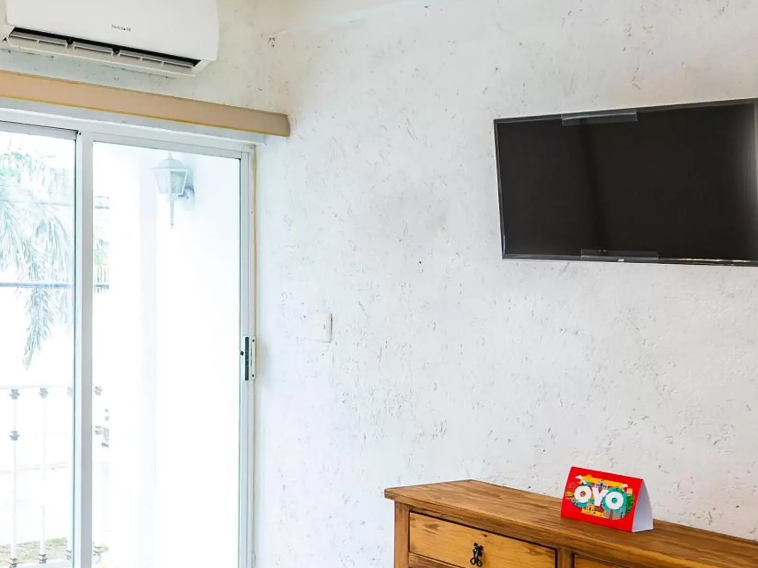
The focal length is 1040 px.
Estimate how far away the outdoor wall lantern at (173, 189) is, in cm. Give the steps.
Edges: (156, 165), (174, 224)
True size ≈ 24.9 cm
Size in pixels = √((174 - 156)² + (224 - 165)²) = 62 px
Distance from the camera = focal length · true size / size in pixels = 1040 · 24.9 / 62 = 417.7 cm
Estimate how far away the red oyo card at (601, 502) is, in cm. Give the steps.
Edges: (562, 496), (651, 513)
True size ≈ 24.5 cm
Size in pixels = √((651 - 562)² + (513 - 496)²) = 91 px
Distance from the camera = focal length · true size / size in pixels = 1040 · 24.5 / 91 = 280.0 cm
